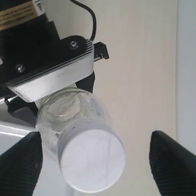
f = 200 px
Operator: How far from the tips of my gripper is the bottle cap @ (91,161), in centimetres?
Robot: 0.9cm.
